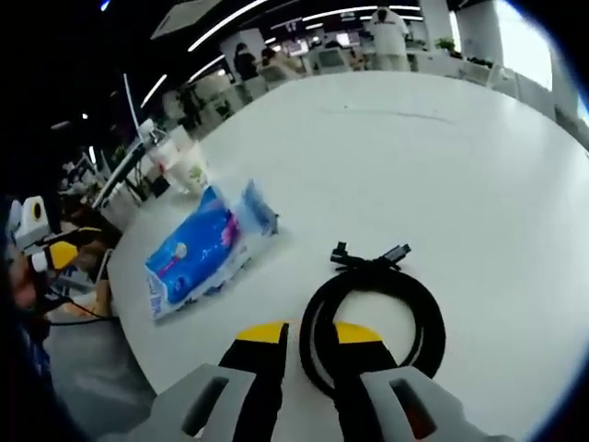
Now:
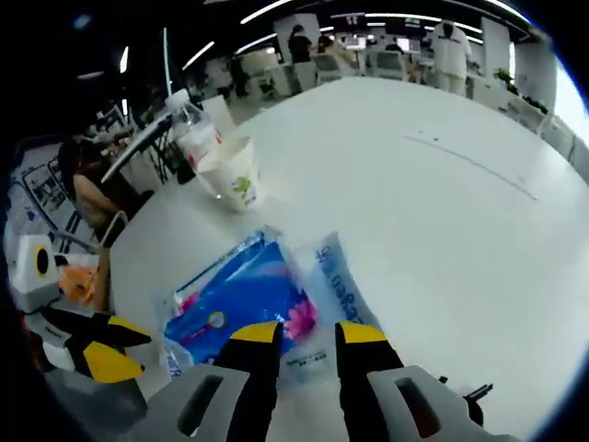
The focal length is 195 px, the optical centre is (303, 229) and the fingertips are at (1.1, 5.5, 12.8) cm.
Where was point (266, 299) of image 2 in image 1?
[210, 227]
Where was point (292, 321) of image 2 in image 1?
[225, 235]
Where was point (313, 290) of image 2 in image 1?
[237, 212]
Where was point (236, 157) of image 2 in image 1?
[189, 153]
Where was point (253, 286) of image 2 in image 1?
[201, 221]
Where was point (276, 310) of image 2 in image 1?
[217, 233]
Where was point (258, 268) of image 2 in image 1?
[203, 207]
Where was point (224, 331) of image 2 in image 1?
[188, 260]
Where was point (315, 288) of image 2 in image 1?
[238, 211]
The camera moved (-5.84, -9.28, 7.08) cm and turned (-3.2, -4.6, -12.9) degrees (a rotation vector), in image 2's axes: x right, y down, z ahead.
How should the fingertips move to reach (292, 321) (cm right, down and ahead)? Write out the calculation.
Match in image 1: (225, 235)
Lens distortion: too large to triangulate
Estimated depth ≈ 13.6 cm
Right of the camera ≈ -0.9 cm
Down from the camera ≈ 7.0 cm
Offset = (right, down, depth) − fingertips = (-0.9, 7.0, 13.6) − (1.1, 5.5, 12.8) = (-2.0, 1.5, 0.8) cm
Would the fingertips close on that exact spot? maybe
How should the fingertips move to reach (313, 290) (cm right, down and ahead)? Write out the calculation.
Match in image 1: (237, 212)
Lens distortion: small
Corrected for the turn = (237, 212) rotated by (3.2, 4.6, 12.9) degrees = (260, 189)
Disparity in y = 189 − 290 = -101 px
Pixels from centre = 189 − 229 = -40 px
Depth = (focal length × move down − pixels from centre × move ahead) ÷ disparity = (195 × (-9.28) − (-40) × 7.08) ÷ (-101) = (-1809.6 − (-283.2)) ÷ (-101) = -1526.4 ÷ (-101) = 15.1 cm
Right of the camera ≈ 0.8 cm
Down from the camera ≈ 4.9 cm
Offset = (right, down, depth) − fingertips = (0.8, 4.9, 15.1) − (1.1, 5.5, 12.8) = (-0.3, -0.6, 2.3) cm
Would the fingertips close on that exact spot? no
